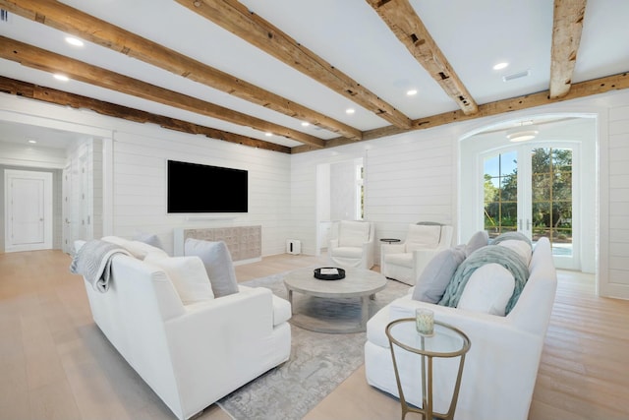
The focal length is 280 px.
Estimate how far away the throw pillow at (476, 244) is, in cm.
243.0
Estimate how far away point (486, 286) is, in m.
1.481
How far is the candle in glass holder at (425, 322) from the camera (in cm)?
128.5
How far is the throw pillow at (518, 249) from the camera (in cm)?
216.2
